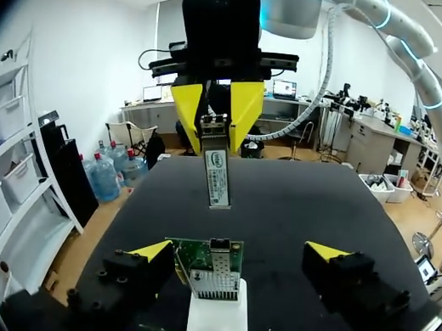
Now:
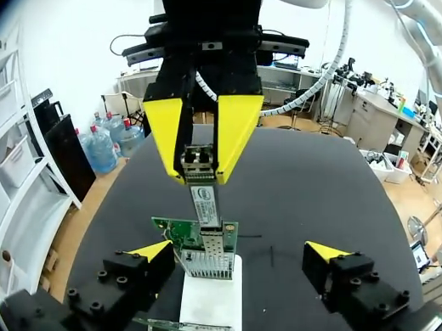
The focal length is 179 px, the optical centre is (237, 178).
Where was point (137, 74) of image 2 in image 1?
[140, 105]
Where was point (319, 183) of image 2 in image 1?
[319, 208]
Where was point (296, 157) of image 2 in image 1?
[296, 185]
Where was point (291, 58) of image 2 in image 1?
[288, 89]
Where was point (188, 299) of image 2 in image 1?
[194, 318]
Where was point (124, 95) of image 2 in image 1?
[128, 125]
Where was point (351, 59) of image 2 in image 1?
[346, 85]
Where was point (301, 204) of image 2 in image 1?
[302, 228]
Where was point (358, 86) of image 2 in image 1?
[354, 111]
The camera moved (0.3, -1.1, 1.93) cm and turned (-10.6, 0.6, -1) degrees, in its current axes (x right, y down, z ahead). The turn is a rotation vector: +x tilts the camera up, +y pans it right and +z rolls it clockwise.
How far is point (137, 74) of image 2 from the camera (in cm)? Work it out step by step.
Match in image 1: (140, 105)
Lens distortion: too large to triangulate
Estimated depth ≈ 181.6 cm
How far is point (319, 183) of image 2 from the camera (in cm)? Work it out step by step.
Match in image 1: (319, 208)
Lens distortion: too large to triangulate
Estimated depth ≈ 37.7 cm
